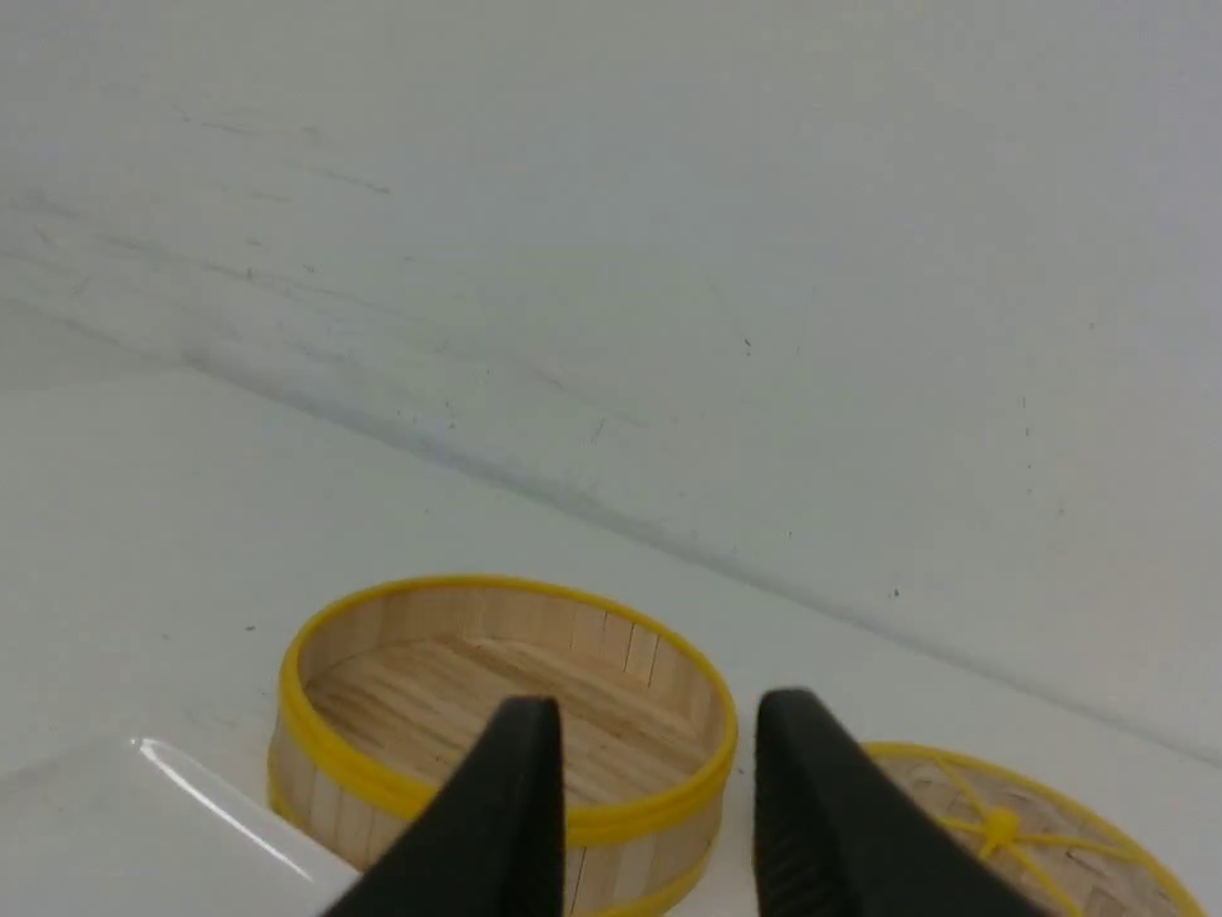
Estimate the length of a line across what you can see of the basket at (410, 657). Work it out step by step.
Real size ≈ 20.6 cm
Opposite edges: (279, 688), (724, 784)
Apparent size = √((724 − 279)² + (784 − 688)²) = 455 px
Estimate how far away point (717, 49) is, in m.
0.819
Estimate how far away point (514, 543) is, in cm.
88.8
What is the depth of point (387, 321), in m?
1.035
